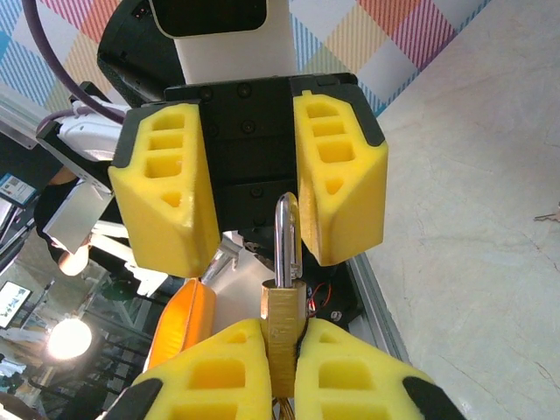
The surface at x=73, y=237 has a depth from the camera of 97.3 cm.
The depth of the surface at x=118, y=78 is 21.3 cm.
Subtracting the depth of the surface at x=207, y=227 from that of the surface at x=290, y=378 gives -3.5 cm.
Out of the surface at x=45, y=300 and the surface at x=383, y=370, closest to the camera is the surface at x=383, y=370.
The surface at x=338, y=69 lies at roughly 65.6 cm from the camera.
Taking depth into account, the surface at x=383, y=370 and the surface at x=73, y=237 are 108.9 cm apart.
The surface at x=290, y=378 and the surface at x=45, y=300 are 384.1 cm apart.
